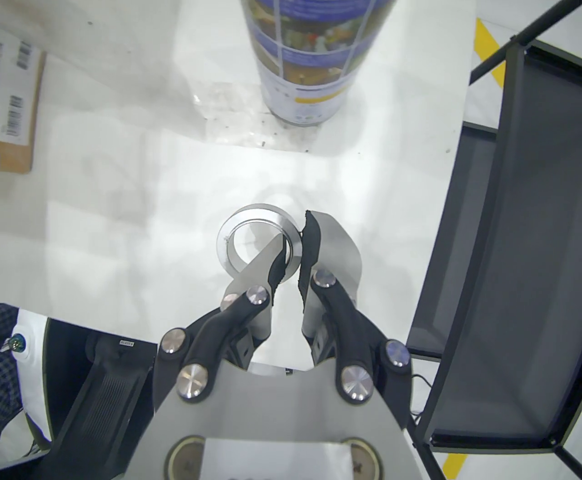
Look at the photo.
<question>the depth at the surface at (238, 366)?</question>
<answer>approx. 7.8 cm</answer>
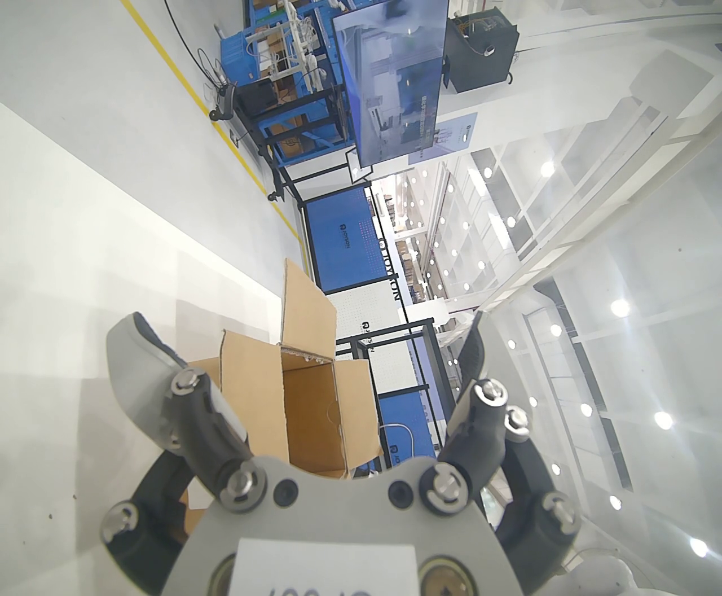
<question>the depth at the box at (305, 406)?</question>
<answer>approx. 59.5 cm</answer>
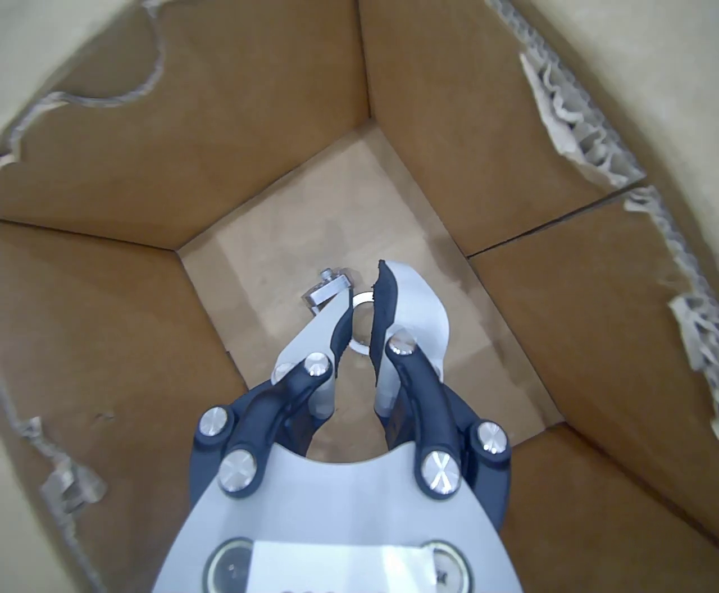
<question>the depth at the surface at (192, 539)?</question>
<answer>approx. 4.8 cm</answer>
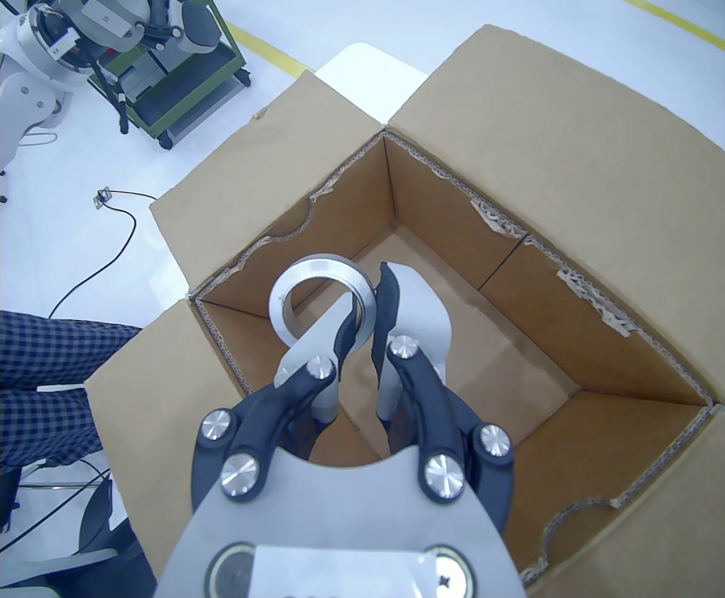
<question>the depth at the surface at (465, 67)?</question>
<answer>approx. 21.1 cm</answer>
